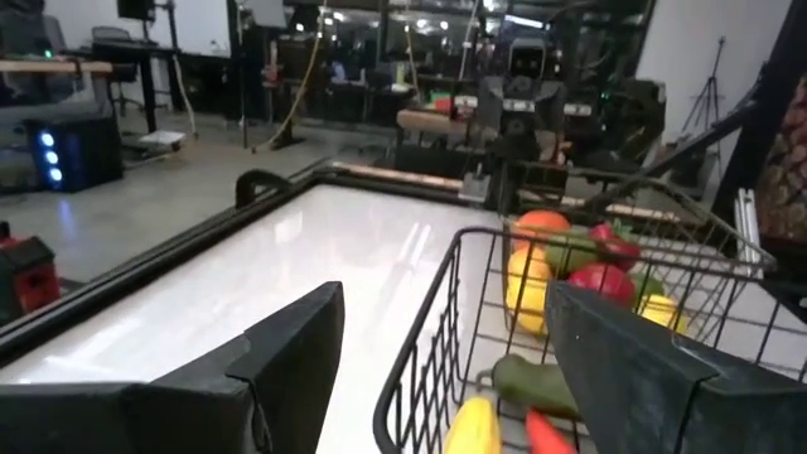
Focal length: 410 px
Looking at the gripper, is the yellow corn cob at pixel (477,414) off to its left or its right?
Right.
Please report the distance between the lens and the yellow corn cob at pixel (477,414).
25.3 centimetres.
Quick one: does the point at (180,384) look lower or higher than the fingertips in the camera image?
Lower.
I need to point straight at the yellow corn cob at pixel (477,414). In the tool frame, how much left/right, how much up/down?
3.3 centimetres to the right and 13.8 centimetres down.
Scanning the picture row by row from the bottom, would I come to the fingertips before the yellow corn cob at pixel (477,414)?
No.
